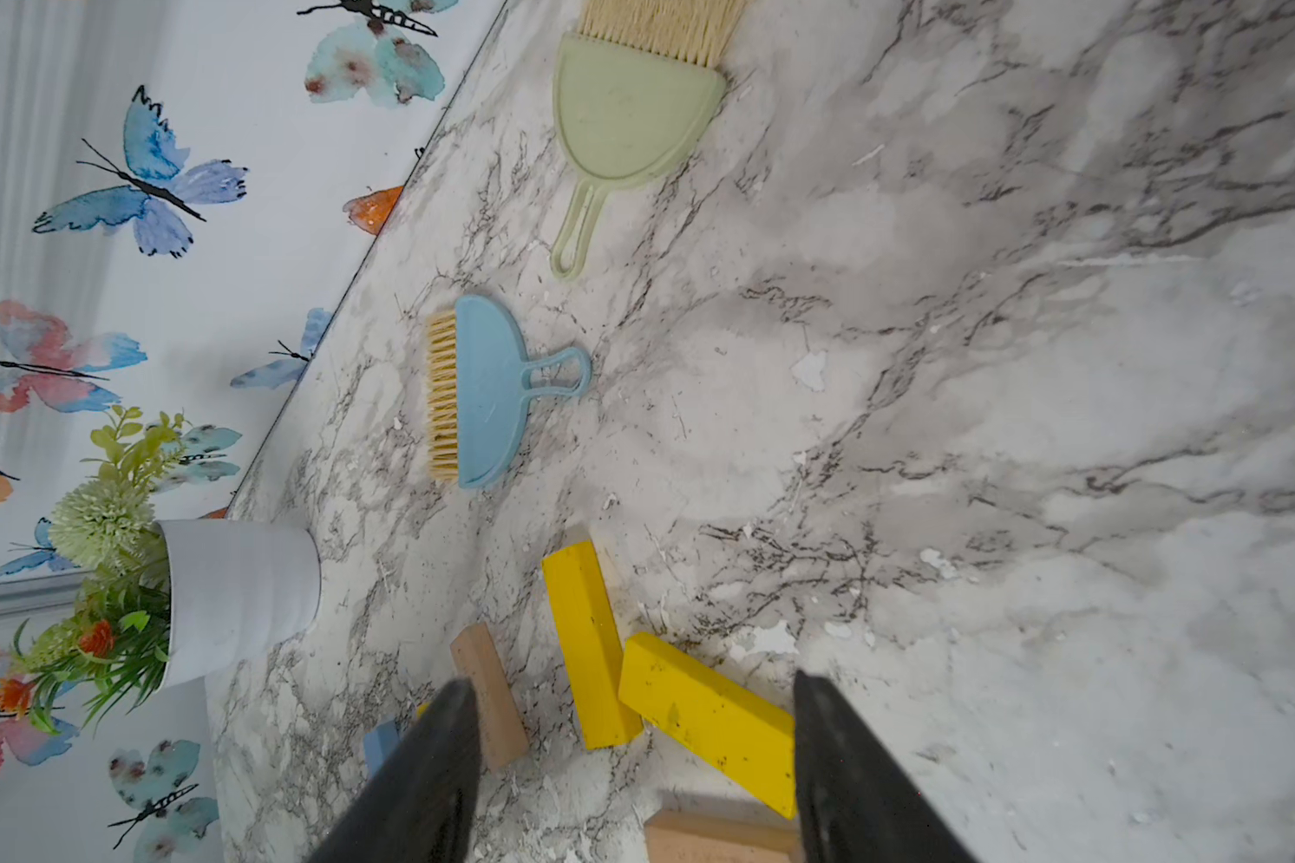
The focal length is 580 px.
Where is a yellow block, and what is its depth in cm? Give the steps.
Location: (728, 725)
Edges: (694, 751), (739, 686)
Size in pixels = √((739 − 694)² + (751 − 686)²) = 79 px
Real size ≈ 3.5 cm
Depth = focal length × real size / size in pixels = 580 × 3.5 / 79 = 25.7 cm
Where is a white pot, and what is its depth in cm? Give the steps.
Location: (242, 566)
Edges: (171, 603), (318, 602)
Size in pixels = √((318 − 171)² + (603 − 602)²) = 147 px
Real size ≈ 11.5 cm
Depth = focal length × real size / size in pixels = 580 × 11.5 / 147 = 45.4 cm
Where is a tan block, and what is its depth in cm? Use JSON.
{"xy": [473, 645], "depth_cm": 36.2}
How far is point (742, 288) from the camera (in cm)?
26.5
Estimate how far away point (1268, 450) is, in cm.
15.7
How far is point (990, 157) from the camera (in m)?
0.203
